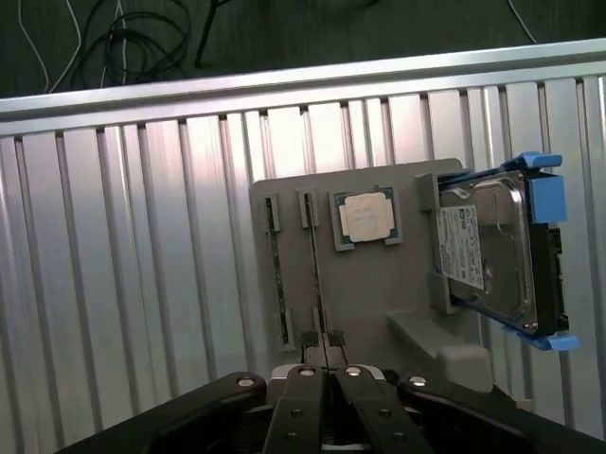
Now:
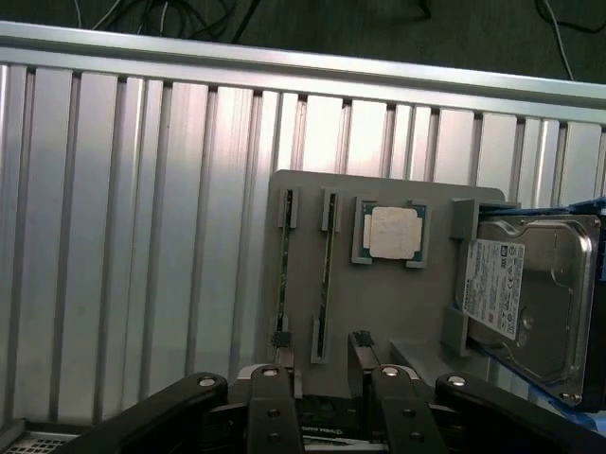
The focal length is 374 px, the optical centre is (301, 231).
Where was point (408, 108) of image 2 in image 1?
[359, 102]
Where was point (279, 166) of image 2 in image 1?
[255, 178]
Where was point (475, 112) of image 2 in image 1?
[420, 93]
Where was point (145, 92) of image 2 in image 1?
[122, 137]
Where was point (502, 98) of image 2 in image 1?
[442, 76]
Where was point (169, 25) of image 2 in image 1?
[132, 60]
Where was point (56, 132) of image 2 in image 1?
[51, 189]
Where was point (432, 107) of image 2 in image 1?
[380, 97]
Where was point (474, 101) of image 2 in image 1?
[417, 84]
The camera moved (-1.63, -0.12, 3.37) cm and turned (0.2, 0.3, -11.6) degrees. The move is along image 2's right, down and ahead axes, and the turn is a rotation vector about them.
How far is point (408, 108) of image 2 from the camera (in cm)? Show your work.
Same point in image 1: (359, 102)
Lens distortion: small
With the camera's turn undone = (359, 102) rotated by (-0.2, -0.3, 11.6) degrees = (382, 118)
Parallax in x = 382 - 408 = -26 px
Pixels from centre = 382 - 301 = 81 px
Depth = (focal length * move right - pixels from centre * move ahead) / parallax = (374 * (-1.63) - 81 * 3.37) / (-26) = (-609.62 - 272.97) / (-26) = -882.59 / (-26) = 33.9 cm
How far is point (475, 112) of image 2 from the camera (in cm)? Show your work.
Same point in image 1: (420, 93)
Lens distortion: small
With the camera's turn undone = (420, 93) rotated by (-0.2, -0.3, 11.6) degrees = (443, 121)
Parallax in x = 443 - 475 = -32 px
Pixels from centre = 443 - 301 = 142 px
Depth = (focal length * move right - pixels from centre * move ahead) / parallax = (374 * (-1.63) - 142 * 3.37) / (-32) = (-609.62 - 478.54) / (-32) = -1088.16 / (-32) = 34.0 cm
